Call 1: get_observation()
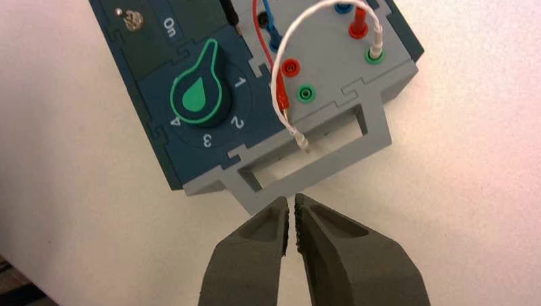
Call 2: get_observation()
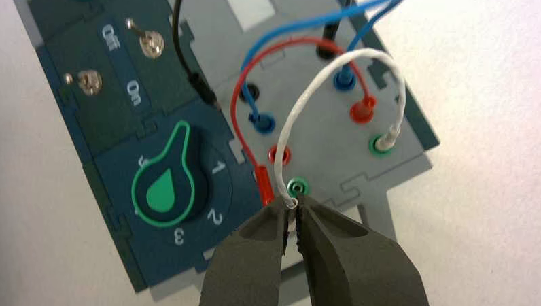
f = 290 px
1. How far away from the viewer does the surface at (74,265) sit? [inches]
About 11.9 in.
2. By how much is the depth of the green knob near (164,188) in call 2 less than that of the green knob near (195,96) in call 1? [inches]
1.6 in.
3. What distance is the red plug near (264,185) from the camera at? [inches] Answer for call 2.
About 6.4 in.
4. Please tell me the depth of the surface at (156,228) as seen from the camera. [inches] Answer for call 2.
About 7.7 in.
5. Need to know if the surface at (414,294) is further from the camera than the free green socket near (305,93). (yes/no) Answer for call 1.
No.
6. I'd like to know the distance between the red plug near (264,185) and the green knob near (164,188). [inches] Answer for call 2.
About 2.4 in.
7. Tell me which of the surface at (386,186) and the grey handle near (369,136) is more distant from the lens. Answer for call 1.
The surface at (386,186).
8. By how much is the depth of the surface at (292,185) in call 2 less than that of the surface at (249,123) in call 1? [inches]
1.8 in.
